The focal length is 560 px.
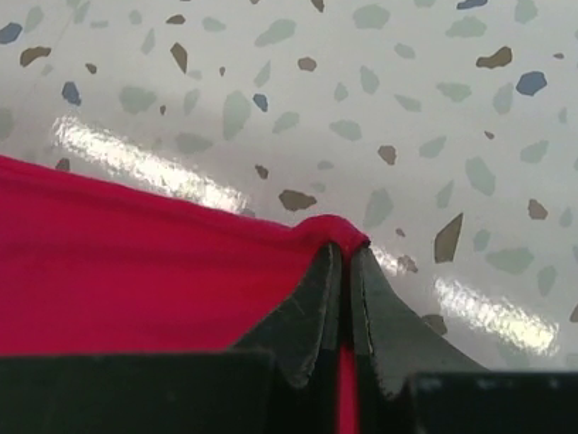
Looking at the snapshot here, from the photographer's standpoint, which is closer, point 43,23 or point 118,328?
point 118,328

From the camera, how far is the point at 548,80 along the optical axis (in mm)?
269

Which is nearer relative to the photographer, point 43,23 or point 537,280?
point 537,280

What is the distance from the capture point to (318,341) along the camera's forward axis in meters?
0.085

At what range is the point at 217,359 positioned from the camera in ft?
0.116

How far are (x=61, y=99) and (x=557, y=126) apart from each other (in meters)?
0.267

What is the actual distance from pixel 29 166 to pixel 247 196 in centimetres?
11.2

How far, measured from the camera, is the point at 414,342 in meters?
0.084

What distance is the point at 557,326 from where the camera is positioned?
0.253 meters

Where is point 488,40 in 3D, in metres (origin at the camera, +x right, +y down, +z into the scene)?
(0.104, -0.092, 0.278)

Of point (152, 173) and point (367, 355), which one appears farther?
point (152, 173)

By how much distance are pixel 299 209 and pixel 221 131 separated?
0.060 m

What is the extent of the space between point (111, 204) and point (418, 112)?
160 mm

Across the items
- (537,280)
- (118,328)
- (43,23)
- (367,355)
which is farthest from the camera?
(43,23)

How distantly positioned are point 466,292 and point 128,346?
0.164 metres

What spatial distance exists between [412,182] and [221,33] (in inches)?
5.27

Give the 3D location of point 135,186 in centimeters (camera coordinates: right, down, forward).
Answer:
(-8.1, -1.6, 30.5)

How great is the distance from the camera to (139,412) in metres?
0.033

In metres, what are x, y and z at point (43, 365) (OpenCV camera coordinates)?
(-0.015, 0.009, 0.036)

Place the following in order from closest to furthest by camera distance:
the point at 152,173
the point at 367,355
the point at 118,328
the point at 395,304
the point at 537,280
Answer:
the point at 367,355
the point at 395,304
the point at 537,280
the point at 118,328
the point at 152,173

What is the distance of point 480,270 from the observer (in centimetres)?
26.4

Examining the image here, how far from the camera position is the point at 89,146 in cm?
31.5

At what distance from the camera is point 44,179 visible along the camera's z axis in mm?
295
